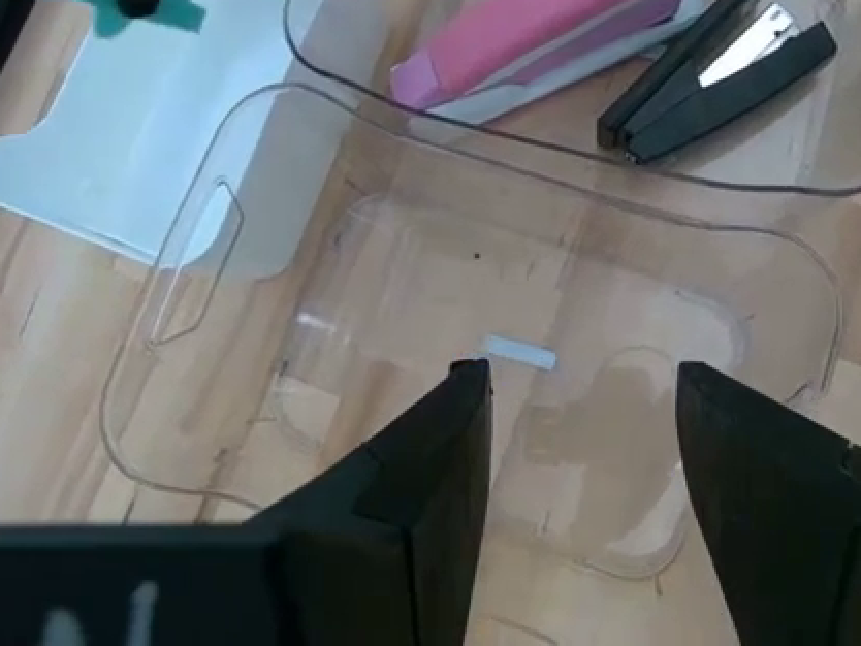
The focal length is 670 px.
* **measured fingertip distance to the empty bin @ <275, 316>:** 30.3 cm
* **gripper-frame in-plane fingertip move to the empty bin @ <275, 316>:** left: 15.2 cm and down: 9.0 cm
